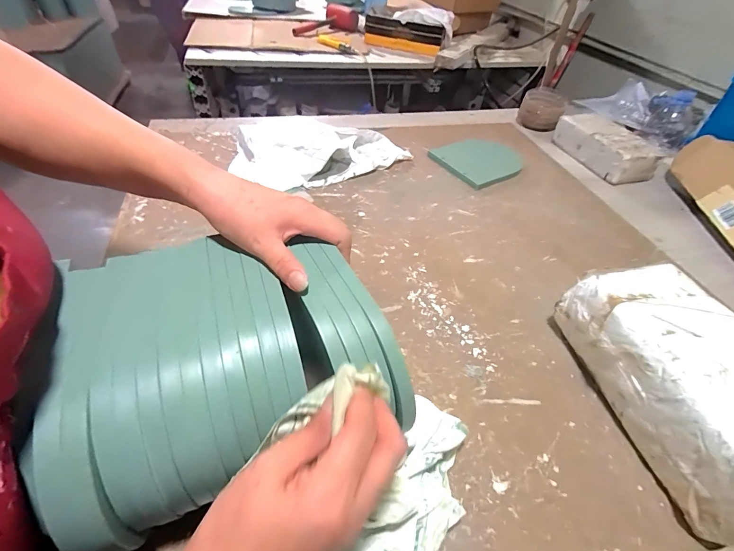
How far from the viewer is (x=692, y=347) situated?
0.321 m

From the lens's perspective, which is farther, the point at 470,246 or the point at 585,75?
the point at 585,75

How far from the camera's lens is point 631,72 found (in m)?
1.179

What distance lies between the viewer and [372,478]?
0.645ft

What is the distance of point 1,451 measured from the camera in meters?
0.176

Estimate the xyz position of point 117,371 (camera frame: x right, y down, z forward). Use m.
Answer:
(-0.153, 0.059, 0.220)

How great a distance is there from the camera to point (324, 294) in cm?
27.7

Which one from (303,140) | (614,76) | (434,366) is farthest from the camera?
(614,76)

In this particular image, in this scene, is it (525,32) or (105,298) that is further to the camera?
(525,32)

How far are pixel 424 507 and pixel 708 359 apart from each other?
0.276 m

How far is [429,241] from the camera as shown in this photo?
0.575 metres

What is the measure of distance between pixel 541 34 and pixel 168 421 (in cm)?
197.9

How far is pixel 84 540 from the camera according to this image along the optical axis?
198 mm

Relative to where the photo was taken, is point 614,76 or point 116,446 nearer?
point 116,446

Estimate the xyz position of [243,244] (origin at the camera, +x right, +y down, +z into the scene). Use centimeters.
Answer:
(-10.0, -2.5, 28.9)

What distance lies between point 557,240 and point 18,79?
67.4 centimetres

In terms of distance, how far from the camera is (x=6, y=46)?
0.896 ft

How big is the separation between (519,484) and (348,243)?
272 millimetres

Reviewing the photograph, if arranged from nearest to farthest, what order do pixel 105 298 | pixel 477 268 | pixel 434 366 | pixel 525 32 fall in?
1. pixel 105 298
2. pixel 434 366
3. pixel 477 268
4. pixel 525 32

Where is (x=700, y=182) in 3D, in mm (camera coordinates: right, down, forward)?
(636, -178, 686)

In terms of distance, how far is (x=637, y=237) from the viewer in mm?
618

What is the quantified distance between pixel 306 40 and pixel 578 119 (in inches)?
45.70

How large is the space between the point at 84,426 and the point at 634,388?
0.440 m
